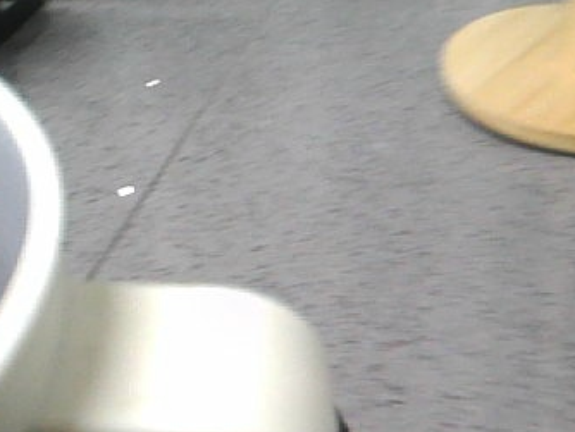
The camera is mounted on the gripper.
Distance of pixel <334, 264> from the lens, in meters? 0.305 m
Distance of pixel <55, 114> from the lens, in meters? 0.414 m
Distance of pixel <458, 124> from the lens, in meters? 0.380 m
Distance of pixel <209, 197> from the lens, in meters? 0.347 m
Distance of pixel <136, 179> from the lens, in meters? 0.361 m
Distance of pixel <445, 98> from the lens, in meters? 0.400 m
